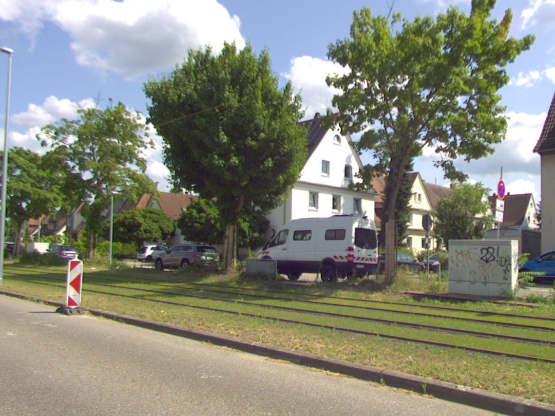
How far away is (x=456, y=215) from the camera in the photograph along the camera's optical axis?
52.7 meters

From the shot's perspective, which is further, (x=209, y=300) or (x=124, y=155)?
(x=124, y=155)

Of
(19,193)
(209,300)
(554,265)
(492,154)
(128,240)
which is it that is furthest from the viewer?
(128,240)

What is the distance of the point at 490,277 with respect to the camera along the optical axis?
1337 centimetres

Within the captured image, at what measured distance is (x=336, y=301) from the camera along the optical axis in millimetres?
14100

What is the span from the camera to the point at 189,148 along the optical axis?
900 inches

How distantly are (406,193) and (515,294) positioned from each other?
29384mm

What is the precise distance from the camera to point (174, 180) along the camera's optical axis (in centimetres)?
2399

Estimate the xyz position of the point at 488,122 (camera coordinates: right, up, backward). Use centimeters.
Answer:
(741, 295, -1641)

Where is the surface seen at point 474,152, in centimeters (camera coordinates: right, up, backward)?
(733, 201, -1740)

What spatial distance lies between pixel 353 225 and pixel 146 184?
2144 cm

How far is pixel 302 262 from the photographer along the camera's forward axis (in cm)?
2019

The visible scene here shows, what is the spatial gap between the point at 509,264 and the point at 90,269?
26565mm

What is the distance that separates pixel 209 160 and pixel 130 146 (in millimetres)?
19552

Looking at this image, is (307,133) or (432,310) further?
(307,133)

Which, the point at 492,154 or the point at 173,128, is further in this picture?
the point at 173,128

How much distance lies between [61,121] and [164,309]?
95.5 feet

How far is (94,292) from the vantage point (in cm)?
1690

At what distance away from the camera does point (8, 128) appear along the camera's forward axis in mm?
19979

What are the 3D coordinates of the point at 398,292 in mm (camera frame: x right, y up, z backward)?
(3964, -2669, -15411)

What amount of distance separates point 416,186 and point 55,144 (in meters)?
39.2

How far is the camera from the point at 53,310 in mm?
12221

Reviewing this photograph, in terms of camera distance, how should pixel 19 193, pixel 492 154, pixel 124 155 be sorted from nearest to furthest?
1. pixel 492 154
2. pixel 124 155
3. pixel 19 193
